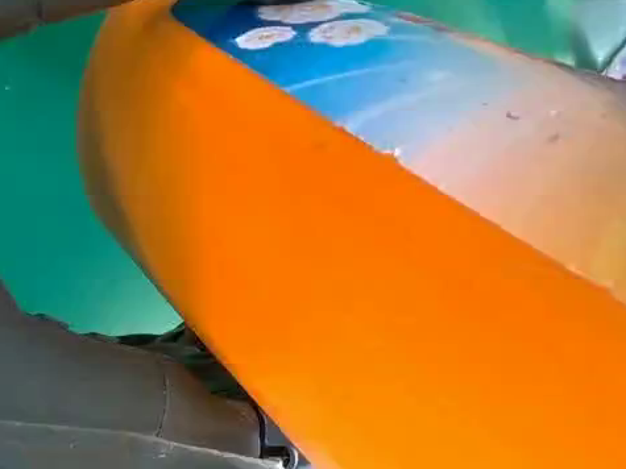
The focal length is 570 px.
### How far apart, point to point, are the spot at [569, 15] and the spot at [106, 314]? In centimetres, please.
Approx. 50.3 centimetres

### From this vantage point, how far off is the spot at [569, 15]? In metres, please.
Approx. 0.549 metres

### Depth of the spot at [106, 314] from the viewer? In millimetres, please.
Approx. 377 millimetres

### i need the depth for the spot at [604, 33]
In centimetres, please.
Approx. 61.9 centimetres

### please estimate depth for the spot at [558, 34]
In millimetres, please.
Approx. 558 millimetres

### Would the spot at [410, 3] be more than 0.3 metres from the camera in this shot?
Yes

